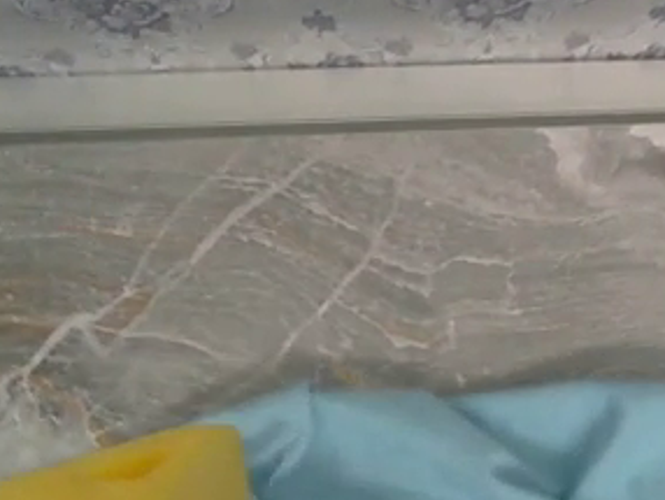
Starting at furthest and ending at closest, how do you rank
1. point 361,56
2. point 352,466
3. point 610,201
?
point 361,56
point 610,201
point 352,466

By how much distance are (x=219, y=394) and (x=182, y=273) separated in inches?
1.53

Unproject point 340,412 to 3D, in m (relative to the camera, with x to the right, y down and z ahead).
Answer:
(0.003, 0.046, 0.270)

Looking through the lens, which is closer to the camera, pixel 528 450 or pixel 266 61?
pixel 528 450

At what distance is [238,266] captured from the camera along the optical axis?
29.2 cm

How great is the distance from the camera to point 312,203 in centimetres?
29.6

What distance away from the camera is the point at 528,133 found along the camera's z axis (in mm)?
296

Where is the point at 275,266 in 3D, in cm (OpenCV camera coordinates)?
(-1.7, 0.4, 29.1)

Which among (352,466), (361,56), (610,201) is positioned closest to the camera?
(352,466)

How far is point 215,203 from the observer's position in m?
0.299

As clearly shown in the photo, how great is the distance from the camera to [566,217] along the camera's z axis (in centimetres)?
28.7

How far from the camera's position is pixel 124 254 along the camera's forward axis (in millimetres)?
296

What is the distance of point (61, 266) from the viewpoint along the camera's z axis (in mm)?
297

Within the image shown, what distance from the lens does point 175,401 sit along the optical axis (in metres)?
0.282

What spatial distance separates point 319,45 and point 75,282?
0.108m

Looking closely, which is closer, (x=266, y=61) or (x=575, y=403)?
(x=575, y=403)

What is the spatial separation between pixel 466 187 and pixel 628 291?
0.061 meters

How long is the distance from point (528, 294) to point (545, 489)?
2.26 inches

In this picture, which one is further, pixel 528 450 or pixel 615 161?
pixel 615 161

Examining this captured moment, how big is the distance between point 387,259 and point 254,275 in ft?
0.134

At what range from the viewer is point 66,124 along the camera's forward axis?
12.24 inches

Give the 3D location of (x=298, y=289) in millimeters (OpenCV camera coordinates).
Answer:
(-10, 12, 289)

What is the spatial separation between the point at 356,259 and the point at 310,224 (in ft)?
0.061
